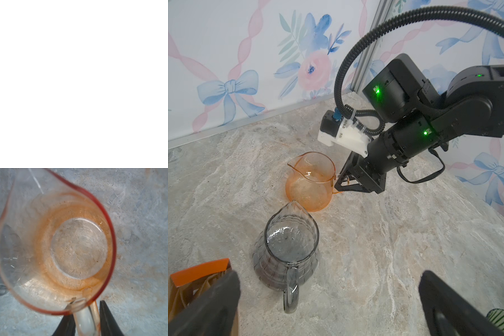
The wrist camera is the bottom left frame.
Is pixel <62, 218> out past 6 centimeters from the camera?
yes
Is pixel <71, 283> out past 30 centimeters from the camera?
no
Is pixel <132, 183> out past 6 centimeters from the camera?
yes
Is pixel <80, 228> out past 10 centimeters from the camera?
yes
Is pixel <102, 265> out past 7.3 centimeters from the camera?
yes
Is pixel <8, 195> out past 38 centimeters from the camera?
no
